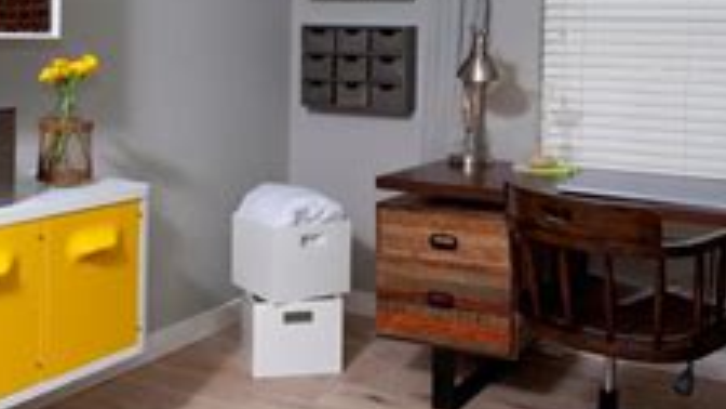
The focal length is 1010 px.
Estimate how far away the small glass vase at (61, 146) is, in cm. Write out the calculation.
Opposite edges: (65, 115), (65, 187)
Real span ≈ 20.1 cm
Span in pixels = 187 - 115 = 72 px
Depth = focal length · real span / span in pixels = 1010 · 20.1 / 72 = 282.0 cm
